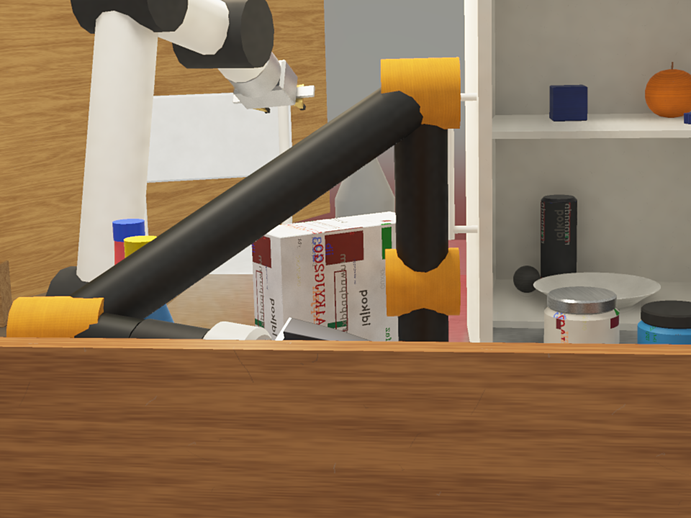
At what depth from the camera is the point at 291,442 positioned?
0.677m

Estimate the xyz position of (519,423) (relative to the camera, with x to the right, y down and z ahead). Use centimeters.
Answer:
(9.2, 8.7, 65.6)

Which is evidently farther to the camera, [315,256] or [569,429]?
[315,256]

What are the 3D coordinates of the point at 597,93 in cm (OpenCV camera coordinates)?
(37.0, -24.4, 182.3)

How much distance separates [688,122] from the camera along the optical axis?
5.354ft

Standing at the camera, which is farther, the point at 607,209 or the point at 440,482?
the point at 607,209

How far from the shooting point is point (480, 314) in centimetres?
131.4

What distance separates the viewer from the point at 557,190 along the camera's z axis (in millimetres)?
1862

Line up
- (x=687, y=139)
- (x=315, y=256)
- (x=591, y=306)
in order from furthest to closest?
(x=687, y=139)
(x=591, y=306)
(x=315, y=256)

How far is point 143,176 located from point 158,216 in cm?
409.3

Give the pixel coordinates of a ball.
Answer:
[525, 278]

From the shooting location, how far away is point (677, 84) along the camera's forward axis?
5.557 feet

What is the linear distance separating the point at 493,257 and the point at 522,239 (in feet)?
0.212

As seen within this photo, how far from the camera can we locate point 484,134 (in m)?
1.277

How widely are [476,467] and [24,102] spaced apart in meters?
4.288

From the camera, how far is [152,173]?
317.2cm

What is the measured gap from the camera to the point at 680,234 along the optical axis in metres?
1.840

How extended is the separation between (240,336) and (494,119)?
38.85 inches
